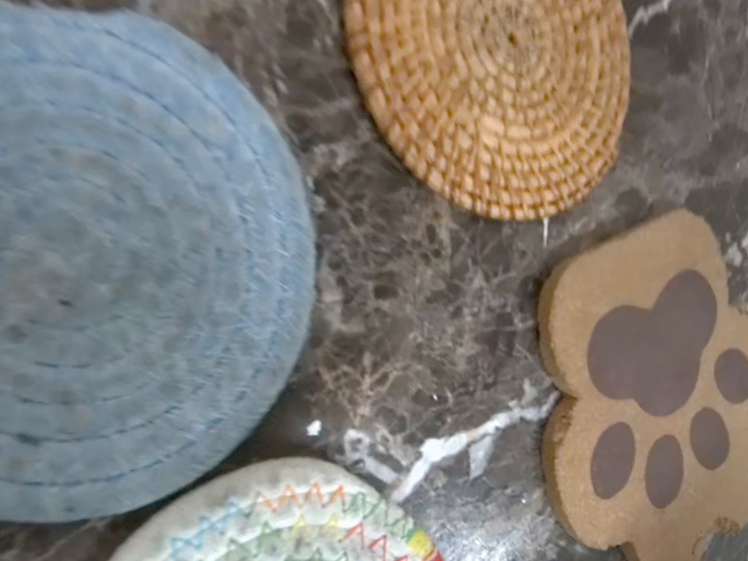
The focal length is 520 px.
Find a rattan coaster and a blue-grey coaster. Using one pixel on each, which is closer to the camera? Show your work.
Rattan coaster: at (488, 49), depth ≈ 16.0 cm
Blue-grey coaster: at (33, 233), depth ≈ 11.1 cm
Depths: 11.1 < 16.0
Answer: blue-grey coaster
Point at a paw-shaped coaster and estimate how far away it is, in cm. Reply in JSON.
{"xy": [655, 356], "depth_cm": 18.7}
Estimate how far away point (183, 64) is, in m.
0.123
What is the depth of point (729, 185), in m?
0.214
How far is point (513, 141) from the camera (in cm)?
16.3
